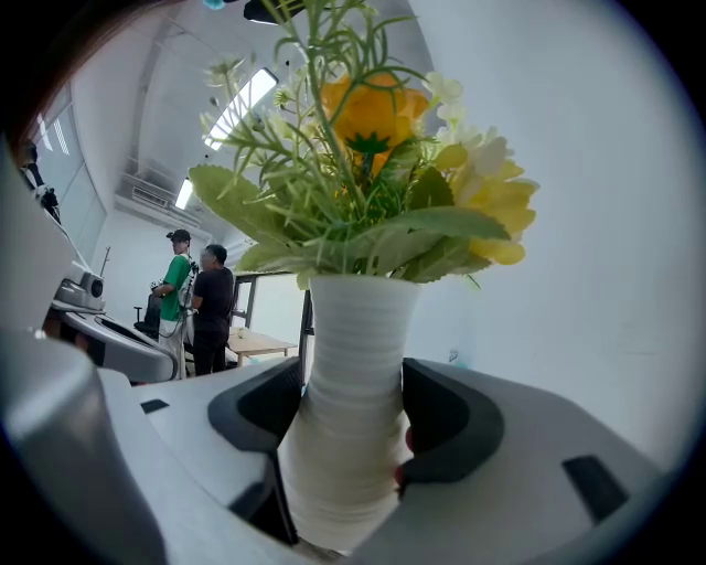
<question>the depth at point x=307, y=329? In centimeters, please. Leave out the unit.</question>
<answer>191.8</answer>
<question>Hey, which is nearer the camera, point x=227, y=232 or point x=444, y=317?</question>
<answer>point x=444, y=317</answer>
<question>What is the distance between the camera and point x=250, y=302? In centimeters, please. Leave out the unit.</question>
<answer>270.2</answer>
<question>How far from point x=416, y=316 is point x=307, y=329? In centimeters, please. Leave out the unit.</question>
<answer>130.2</answer>
<question>How much further from the camera does point x=416, y=316 appear to be than point x=472, y=324? In centimeters, please. Leave out the unit.</question>
<answer>22.1</answer>
<question>Let me know the depth of point x=412, y=355. In centimeters, please. Leave out the unit.</question>
<answer>113.7</answer>
